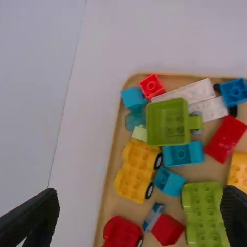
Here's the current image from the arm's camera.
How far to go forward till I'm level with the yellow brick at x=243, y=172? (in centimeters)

14.4 cm

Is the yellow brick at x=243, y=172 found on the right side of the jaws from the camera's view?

yes

